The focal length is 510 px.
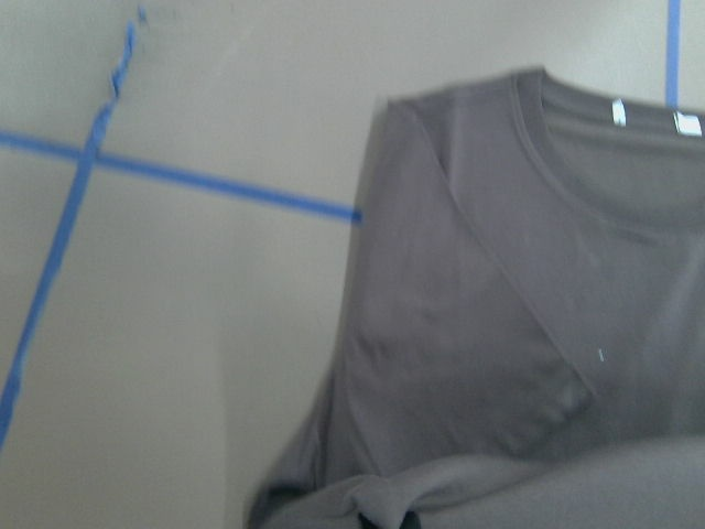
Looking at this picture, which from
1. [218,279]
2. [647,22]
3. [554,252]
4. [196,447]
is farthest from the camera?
[647,22]

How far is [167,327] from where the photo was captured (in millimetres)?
321

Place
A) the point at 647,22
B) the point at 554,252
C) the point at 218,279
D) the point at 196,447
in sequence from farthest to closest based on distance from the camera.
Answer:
1. the point at 647,22
2. the point at 554,252
3. the point at 218,279
4. the point at 196,447

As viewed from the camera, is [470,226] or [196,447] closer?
[196,447]

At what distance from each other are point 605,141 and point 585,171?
0.098 ft

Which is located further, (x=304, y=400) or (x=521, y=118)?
(x=521, y=118)

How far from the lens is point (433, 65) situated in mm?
378

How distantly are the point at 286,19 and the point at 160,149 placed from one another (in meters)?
0.134

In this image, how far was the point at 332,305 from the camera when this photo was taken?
33.3cm

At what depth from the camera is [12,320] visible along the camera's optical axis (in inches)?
12.36

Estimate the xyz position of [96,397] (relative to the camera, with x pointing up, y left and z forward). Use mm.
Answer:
(-78, 155, 308)

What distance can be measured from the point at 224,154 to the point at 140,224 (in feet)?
0.236

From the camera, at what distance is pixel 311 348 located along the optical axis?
1.068 ft

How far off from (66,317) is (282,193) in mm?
156

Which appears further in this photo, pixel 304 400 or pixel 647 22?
pixel 647 22

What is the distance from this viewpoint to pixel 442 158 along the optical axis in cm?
36.0

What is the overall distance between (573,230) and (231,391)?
0.254 m

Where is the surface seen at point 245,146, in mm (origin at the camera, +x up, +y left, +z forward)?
(83, 74, 352)

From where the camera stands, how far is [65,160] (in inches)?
13.33

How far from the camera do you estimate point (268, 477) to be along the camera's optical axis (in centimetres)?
30.6

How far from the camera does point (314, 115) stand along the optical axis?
0.361 meters

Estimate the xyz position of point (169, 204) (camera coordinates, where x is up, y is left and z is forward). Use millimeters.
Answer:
(42, 121, 338)

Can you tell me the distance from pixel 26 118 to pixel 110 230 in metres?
0.099
